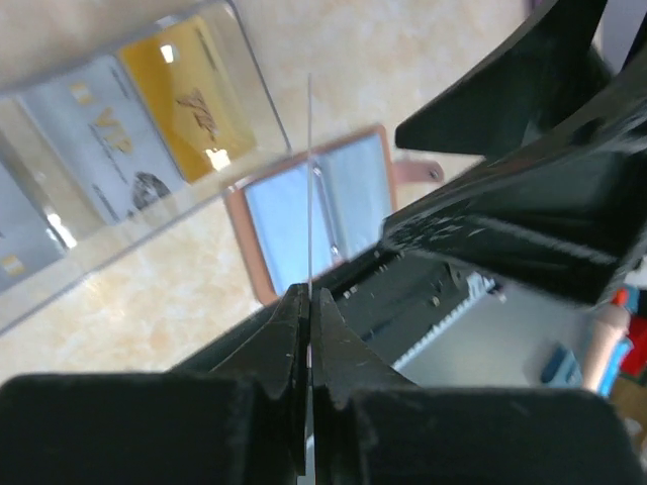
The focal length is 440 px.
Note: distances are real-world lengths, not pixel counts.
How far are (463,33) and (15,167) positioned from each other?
0.390m

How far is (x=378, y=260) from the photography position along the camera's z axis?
43.7 cm

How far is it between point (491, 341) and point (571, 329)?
226mm

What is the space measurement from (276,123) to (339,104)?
6.1 centimetres

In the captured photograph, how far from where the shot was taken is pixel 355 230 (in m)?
0.387

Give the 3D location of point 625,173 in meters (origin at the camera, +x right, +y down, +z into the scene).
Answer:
(0.090, -0.021, 0.132)

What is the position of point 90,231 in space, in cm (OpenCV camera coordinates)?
(-14.7, -0.7, 26.9)

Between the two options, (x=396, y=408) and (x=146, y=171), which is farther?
(x=146, y=171)

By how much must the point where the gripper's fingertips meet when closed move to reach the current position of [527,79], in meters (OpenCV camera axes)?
(0.095, -0.092, 0.046)

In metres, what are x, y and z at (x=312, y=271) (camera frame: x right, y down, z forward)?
(-0.009, 0.024, 0.369)

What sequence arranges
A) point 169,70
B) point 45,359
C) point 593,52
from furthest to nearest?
point 45,359 → point 169,70 → point 593,52

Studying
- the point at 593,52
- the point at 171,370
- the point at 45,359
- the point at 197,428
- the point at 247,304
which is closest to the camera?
the point at 197,428

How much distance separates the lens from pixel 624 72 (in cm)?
11.8

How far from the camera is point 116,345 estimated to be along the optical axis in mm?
298

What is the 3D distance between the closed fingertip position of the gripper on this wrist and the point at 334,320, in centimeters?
4.0

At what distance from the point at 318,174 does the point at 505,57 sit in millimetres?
188

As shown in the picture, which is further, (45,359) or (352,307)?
(352,307)

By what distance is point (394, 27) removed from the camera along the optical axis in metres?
0.370

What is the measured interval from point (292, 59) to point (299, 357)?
28.3cm

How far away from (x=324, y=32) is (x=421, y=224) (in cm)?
23.1

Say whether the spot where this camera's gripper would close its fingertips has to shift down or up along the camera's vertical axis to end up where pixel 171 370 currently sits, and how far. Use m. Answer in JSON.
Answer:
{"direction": "down", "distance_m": 0.078}

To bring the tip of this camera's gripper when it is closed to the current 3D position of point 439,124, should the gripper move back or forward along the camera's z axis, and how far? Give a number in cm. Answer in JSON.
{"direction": "forward", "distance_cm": 6.8}

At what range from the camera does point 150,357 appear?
1.031 ft

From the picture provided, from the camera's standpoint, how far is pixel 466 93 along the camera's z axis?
204 mm

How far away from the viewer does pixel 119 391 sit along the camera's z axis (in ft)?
0.105

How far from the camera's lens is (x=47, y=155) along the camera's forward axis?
246 mm

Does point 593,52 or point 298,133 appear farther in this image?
point 298,133
